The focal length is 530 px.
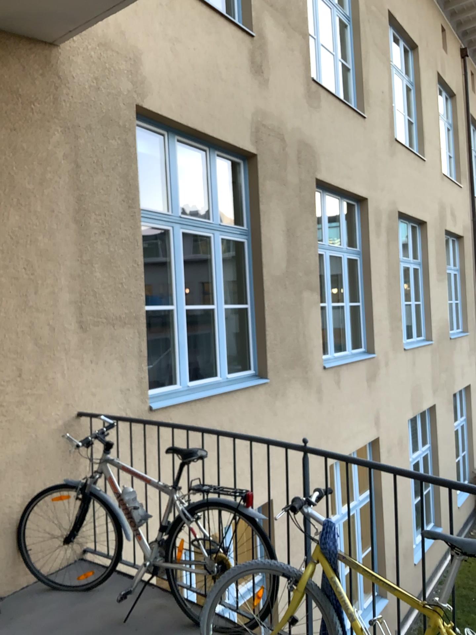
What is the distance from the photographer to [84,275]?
3.89 m

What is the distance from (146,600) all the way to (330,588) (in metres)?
1.41

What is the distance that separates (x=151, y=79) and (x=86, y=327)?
2.23 meters

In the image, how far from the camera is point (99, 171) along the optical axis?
4.05 metres

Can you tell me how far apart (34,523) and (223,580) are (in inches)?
65.3

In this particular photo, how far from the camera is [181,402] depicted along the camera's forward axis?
4883 millimetres

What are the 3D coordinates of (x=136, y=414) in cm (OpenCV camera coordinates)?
(-80, 82, 424)

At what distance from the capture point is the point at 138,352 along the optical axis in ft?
14.2

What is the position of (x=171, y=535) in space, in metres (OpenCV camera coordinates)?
(-0.38, 1.29, 3.04)

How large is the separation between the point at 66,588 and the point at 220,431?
156 cm

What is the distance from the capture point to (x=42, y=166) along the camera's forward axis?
11.9 feet

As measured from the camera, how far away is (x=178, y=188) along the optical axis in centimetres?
500

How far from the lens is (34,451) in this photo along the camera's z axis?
3.51m

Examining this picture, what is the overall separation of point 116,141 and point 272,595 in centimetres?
341

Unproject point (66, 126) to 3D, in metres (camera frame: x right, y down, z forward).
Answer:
(-1.21, -1.31, 3.80)

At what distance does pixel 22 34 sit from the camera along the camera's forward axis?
3504mm

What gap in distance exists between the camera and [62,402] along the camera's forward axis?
12.1 ft

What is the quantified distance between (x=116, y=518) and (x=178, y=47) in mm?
3979
